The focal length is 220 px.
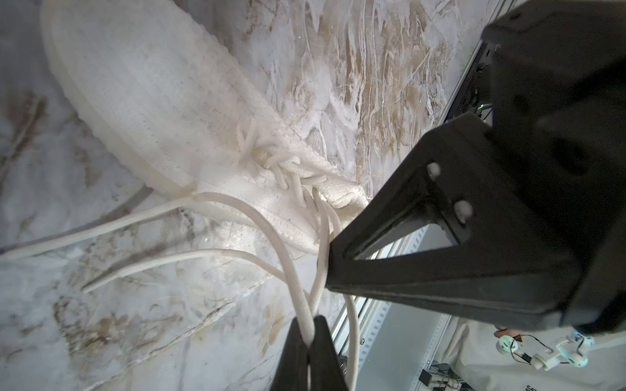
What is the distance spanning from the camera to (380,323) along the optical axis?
0.389 meters

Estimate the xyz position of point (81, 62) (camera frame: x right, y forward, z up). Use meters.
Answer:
(-0.098, 0.094, 0.057)

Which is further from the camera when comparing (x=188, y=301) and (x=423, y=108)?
(x=423, y=108)

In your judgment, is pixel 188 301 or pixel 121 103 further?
pixel 188 301

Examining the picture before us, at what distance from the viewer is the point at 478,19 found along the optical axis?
0.378 m

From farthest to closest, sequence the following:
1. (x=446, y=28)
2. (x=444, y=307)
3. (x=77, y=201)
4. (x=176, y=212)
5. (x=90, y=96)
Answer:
(x=446, y=28)
(x=176, y=212)
(x=77, y=201)
(x=90, y=96)
(x=444, y=307)

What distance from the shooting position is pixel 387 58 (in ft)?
0.847

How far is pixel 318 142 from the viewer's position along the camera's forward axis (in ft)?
0.723

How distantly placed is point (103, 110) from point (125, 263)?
0.092 m

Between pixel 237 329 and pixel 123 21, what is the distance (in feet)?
0.722

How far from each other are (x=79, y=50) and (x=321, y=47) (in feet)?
0.555

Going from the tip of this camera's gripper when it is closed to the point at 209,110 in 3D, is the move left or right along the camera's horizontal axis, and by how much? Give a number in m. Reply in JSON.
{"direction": "left", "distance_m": 0.056}

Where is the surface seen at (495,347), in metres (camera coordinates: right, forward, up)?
(0.692, 0.812, -0.498)

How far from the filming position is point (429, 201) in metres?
0.096

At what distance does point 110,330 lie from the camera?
0.481ft

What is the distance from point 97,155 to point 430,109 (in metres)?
0.396

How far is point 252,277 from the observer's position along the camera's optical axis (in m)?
0.207

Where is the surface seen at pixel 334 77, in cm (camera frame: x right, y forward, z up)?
(2.5, 21.6, 11.6)

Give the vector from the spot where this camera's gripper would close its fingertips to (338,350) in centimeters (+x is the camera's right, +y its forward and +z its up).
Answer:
(4.3, 23.1, -15.3)

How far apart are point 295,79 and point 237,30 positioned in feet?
0.179

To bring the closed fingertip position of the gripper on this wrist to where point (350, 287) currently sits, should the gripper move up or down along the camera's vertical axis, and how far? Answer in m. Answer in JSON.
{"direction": "up", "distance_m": 0.017}

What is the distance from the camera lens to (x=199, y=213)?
0.166 m

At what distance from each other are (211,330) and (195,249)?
0.244 feet

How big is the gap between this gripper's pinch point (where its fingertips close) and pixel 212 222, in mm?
116

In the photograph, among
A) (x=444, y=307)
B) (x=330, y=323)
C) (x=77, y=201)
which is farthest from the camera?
(x=330, y=323)

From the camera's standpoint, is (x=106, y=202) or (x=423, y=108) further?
(x=423, y=108)

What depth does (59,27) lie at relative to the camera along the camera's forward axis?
9.1 cm
